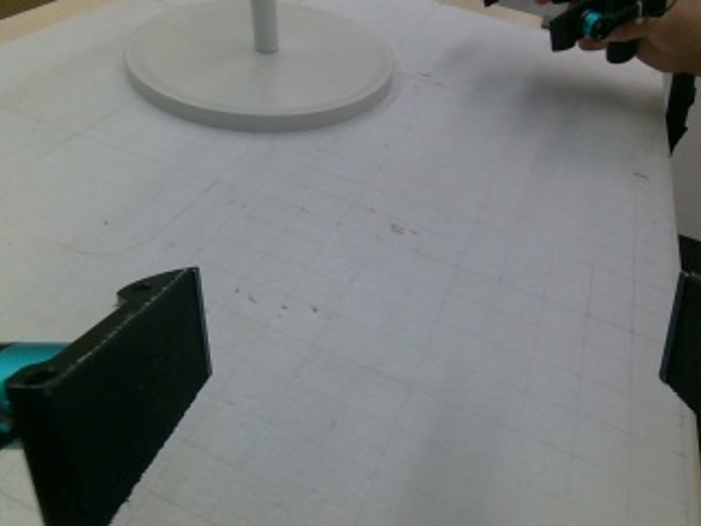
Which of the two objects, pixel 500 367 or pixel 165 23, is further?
pixel 165 23

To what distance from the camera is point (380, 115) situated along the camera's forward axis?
362 millimetres

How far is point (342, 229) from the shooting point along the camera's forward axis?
0.27 meters

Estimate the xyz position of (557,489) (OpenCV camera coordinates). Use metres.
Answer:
(0.079, 0.087, 0.175)

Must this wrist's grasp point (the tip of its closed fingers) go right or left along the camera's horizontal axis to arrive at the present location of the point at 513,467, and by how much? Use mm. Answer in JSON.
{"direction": "right", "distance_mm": 44}

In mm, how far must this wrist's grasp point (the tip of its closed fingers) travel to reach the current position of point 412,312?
121

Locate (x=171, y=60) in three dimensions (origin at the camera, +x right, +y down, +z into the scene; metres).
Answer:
(-0.134, -0.153, 0.367)

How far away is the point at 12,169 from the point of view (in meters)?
0.28

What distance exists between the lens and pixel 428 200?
29.3cm

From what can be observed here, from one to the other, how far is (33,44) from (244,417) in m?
0.37

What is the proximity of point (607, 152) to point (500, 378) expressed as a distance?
0.787 feet

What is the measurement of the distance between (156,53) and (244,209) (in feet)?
0.61

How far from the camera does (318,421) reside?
0.615 feet

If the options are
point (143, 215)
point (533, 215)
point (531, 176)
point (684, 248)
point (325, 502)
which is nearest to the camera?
point (325, 502)

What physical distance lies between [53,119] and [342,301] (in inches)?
9.21

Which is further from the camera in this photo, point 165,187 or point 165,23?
point 165,23

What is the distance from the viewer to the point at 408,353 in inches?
8.39

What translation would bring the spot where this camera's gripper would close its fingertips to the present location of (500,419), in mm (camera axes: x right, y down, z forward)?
(44, 59, 82)

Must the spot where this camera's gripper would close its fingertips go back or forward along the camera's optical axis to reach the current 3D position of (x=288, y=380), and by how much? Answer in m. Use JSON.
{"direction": "forward", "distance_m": 0.088}

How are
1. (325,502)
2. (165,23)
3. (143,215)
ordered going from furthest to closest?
(165,23), (143,215), (325,502)

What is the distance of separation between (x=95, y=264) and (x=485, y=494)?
0.20 m

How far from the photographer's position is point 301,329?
8.56 inches

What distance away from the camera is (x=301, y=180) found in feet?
0.97

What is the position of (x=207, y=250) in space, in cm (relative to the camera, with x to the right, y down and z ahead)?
(-7.2, -0.6, 24.7)

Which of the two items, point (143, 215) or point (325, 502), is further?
point (143, 215)

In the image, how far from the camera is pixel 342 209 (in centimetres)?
28.0

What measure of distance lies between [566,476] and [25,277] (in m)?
0.25
